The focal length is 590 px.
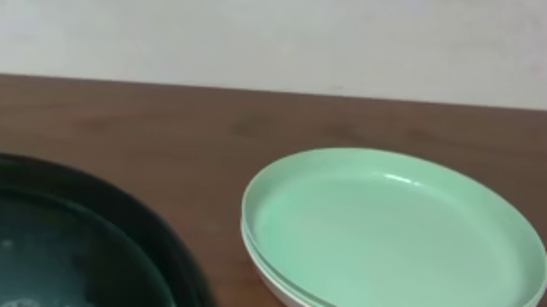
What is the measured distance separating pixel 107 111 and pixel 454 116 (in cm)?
34.1

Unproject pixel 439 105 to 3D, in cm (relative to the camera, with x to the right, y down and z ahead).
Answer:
(16.7, -4.9, 63.1)

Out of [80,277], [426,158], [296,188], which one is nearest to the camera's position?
[80,277]

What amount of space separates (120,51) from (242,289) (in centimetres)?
33.3

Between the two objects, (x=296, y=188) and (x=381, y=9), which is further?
(x=381, y=9)

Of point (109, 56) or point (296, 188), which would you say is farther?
point (109, 56)

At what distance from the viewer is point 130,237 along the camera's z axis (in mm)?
368

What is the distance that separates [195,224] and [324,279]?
0.098 metres

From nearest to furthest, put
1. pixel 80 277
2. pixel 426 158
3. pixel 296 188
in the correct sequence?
pixel 80 277 < pixel 296 188 < pixel 426 158

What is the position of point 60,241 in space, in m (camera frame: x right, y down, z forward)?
(-0.138, 0.057, 0.363)

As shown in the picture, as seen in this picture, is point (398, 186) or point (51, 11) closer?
point (398, 186)

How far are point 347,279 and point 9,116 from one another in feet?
1.128

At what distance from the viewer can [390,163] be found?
1.499ft

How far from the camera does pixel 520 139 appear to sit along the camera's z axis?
580 mm

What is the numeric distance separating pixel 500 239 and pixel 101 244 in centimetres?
25.9

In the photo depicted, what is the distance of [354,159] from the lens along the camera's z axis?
45.5cm

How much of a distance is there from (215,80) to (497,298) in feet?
1.167

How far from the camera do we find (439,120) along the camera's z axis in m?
0.599

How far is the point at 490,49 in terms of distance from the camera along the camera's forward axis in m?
0.615

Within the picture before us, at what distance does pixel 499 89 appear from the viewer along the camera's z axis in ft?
2.087

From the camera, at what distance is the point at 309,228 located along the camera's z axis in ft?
1.305

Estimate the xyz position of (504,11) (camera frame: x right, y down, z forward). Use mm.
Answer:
(218, -135, 598)

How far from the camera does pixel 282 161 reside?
42.9 centimetres
